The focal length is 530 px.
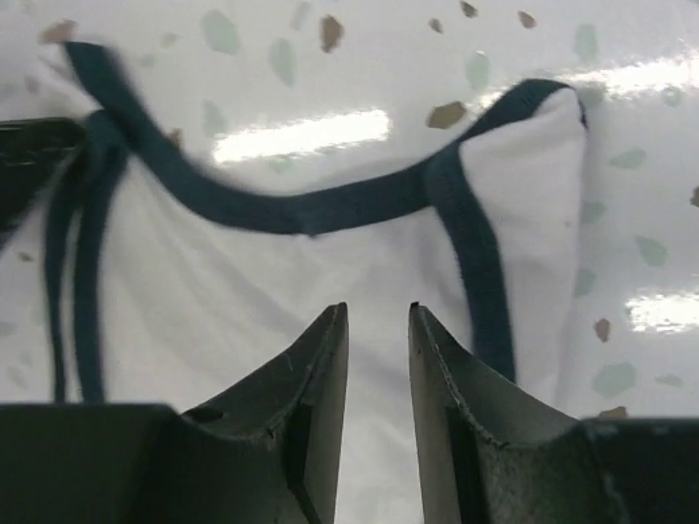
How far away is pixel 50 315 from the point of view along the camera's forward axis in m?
0.279

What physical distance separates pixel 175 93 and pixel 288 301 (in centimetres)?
9.8

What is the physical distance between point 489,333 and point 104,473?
6.83 inches

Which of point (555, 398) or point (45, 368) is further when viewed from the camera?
point (45, 368)

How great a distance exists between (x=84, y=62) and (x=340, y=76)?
11.9 cm

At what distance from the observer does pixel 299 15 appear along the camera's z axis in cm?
19.4

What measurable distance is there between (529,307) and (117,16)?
0.202m

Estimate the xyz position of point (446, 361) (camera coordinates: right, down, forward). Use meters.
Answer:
(0.018, 0.019, 0.100)

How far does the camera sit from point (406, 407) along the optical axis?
0.215 meters

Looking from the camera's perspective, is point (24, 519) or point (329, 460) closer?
point (24, 519)

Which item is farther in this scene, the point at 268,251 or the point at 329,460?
the point at 268,251

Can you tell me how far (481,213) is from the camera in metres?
0.182

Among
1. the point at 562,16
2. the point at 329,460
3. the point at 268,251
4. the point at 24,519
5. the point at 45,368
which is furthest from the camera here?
the point at 45,368

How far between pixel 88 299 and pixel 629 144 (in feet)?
0.811

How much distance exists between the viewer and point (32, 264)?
0.900ft

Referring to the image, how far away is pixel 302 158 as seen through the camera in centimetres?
20.8

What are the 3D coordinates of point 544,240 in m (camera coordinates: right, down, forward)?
(0.066, -0.007, 0.176)

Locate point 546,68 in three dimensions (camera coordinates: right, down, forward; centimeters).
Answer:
(6.5, -6.4, 16.9)

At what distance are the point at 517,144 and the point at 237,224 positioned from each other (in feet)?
0.388

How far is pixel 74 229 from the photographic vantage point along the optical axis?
10.13 inches

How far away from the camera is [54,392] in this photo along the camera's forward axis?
0.940 feet

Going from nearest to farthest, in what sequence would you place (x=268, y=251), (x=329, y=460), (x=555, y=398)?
(x=329, y=460), (x=555, y=398), (x=268, y=251)

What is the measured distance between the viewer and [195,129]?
0.728 feet
